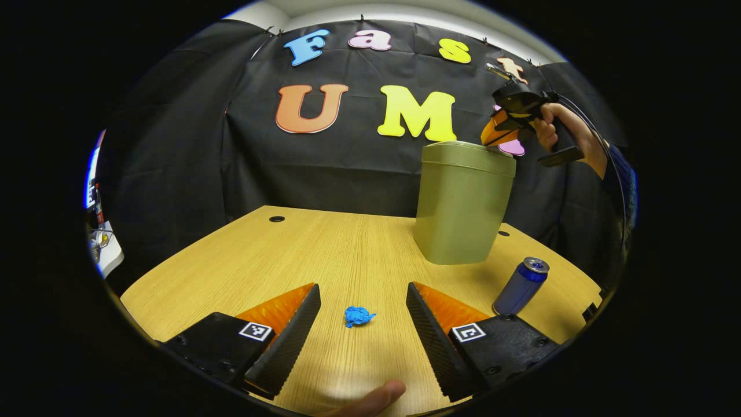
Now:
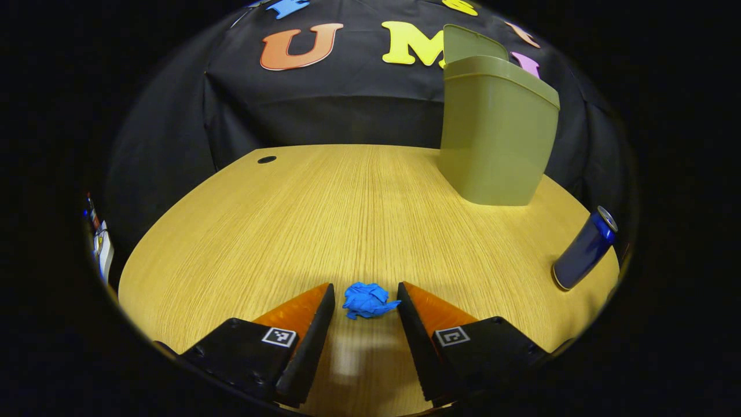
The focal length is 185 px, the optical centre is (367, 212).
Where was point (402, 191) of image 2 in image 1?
[381, 256]
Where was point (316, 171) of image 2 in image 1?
[318, 236]
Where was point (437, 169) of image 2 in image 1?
[411, 236]
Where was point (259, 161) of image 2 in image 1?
[269, 219]
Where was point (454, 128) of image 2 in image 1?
[424, 206]
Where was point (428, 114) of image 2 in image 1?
[410, 185]
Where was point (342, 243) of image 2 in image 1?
[338, 289]
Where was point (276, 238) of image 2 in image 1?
[293, 283]
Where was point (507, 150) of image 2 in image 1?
[460, 224]
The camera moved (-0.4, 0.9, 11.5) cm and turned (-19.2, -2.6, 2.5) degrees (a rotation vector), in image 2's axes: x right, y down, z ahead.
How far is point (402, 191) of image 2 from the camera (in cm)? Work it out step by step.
Same point in image 1: (381, 256)
Lens distortion: small
Without the rotation = (381, 256) rotated by (19.2, 2.6, -2.5) degrees = (390, 192)
Parallax in x = 390 - 402 = -12 px
Pixels from centre = 390 - 367 = 23 px
Depth = (focal length * move right - pixels from centre * move ahead) / parallax = (185 * (-0.4) - 23 * 11.5) / (-12) = (-74 - 264.5) / (-12) = -338.5 / (-12) = 28.2 cm
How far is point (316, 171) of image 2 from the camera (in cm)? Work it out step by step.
Same point in image 1: (318, 236)
Lens distortion: too large to triangulate
Depth by eye: about 34.3 cm
